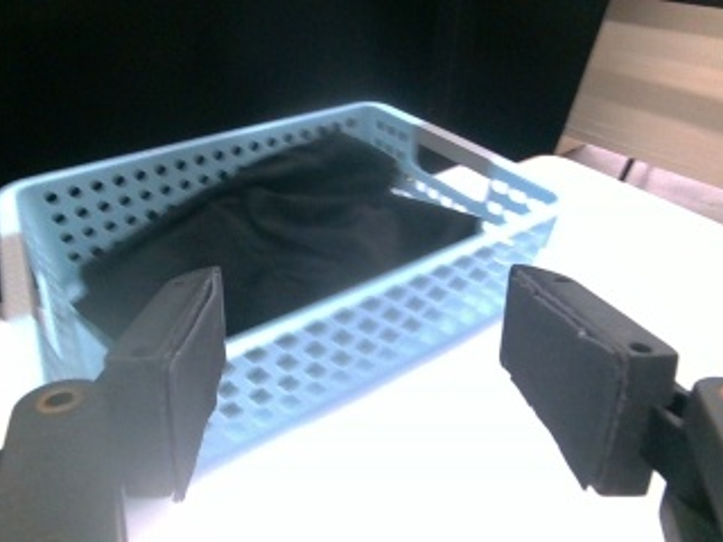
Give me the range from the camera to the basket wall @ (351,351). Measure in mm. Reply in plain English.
248 millimetres from the camera.
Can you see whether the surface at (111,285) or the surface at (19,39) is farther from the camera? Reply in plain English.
The surface at (19,39) is the more distant one.
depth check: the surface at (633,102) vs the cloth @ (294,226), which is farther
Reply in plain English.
It's the surface at (633,102).
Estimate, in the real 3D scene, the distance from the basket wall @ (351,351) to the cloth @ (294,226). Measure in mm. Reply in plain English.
I'd say 147 millimetres.
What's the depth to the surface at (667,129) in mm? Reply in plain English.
Maybe 1442 millimetres.
